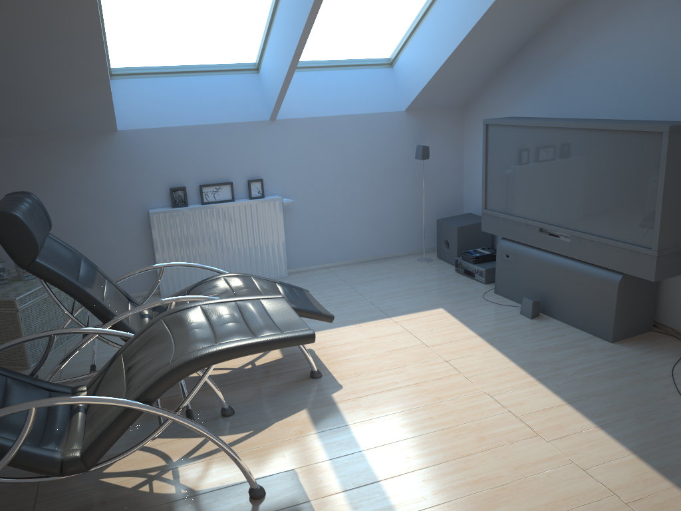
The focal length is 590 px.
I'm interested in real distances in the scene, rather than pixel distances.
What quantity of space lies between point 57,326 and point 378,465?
2798 millimetres

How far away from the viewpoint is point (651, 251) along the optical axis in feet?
11.9

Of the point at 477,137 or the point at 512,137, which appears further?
the point at 477,137

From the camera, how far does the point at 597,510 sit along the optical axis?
2.46 m

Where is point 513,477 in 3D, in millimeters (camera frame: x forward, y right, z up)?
(2692, 788, -1012)

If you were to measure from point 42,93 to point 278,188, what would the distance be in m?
2.16

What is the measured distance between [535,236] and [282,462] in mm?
2693

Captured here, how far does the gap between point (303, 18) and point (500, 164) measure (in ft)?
6.32

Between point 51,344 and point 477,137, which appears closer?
point 51,344

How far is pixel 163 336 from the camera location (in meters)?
2.85

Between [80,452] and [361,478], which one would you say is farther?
[361,478]

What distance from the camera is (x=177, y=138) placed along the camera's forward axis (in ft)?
17.1

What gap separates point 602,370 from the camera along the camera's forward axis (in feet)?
11.9

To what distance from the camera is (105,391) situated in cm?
279

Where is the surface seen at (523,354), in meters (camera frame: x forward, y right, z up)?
(3.88, 1.20, -0.65)

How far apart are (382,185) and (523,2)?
2.20m

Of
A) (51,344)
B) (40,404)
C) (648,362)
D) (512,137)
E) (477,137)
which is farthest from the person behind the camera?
(477,137)

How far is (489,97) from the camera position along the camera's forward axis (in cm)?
568

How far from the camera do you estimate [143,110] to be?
5.15 m

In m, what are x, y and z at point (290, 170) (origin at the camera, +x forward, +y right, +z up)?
(5.64, -0.48, 0.81)

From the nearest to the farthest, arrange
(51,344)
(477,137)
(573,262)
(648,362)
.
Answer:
(51,344), (648,362), (573,262), (477,137)

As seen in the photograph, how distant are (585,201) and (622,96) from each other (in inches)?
32.8

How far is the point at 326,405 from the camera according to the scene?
11.1 feet
